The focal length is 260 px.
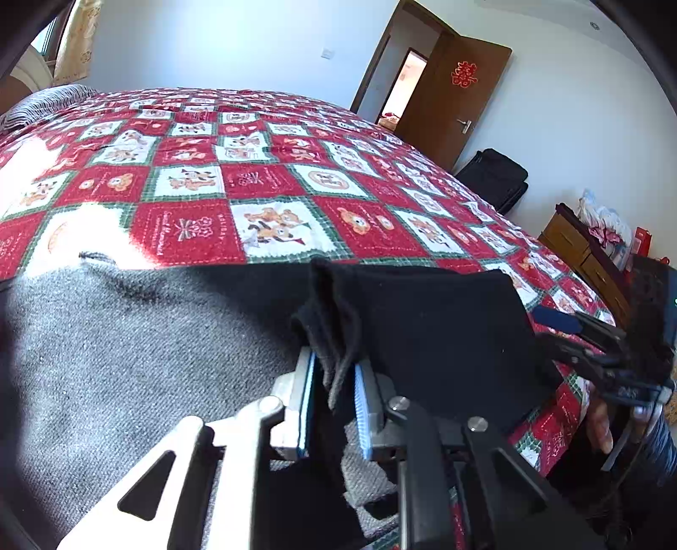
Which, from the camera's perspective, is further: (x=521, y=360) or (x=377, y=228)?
(x=377, y=228)

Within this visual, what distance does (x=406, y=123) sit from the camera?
2478mm

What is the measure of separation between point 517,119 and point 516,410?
2.611m

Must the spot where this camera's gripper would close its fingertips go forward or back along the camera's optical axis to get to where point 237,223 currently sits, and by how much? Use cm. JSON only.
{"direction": "forward", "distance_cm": 6.2}

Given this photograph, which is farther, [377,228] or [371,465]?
[377,228]

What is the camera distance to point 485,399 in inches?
4.98

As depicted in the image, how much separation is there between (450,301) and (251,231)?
156 millimetres

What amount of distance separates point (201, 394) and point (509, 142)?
264.8cm

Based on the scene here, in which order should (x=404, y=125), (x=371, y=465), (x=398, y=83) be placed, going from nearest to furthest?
1. (x=371, y=465)
2. (x=404, y=125)
3. (x=398, y=83)

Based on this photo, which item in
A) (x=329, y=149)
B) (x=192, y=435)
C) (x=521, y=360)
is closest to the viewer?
(x=192, y=435)

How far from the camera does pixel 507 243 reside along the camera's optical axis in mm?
400

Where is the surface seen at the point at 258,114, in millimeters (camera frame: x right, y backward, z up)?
(-173, -504, 422)

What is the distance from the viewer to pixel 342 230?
226mm

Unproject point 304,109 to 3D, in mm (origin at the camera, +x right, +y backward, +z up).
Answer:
(-95, -784, 660)

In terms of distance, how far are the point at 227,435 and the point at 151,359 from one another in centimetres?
5.3

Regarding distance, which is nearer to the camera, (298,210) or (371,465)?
(371,465)

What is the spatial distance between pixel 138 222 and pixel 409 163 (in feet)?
2.124

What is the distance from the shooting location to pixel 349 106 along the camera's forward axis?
2.077 metres

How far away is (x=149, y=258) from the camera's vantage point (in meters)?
0.137

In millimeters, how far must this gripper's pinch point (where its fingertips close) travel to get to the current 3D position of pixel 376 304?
37

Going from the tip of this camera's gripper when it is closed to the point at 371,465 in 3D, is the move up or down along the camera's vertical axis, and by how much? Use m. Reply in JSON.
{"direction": "down", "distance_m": 0.035}

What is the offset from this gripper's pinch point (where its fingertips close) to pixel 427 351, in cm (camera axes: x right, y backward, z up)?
(5.4, -0.4, 0.0)

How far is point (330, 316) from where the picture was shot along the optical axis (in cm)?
11.5

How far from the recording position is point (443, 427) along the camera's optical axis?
68mm

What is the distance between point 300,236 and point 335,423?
147 mm

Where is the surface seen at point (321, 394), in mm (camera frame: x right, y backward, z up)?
(-4, -99, -43)

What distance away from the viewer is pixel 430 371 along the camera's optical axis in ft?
0.417
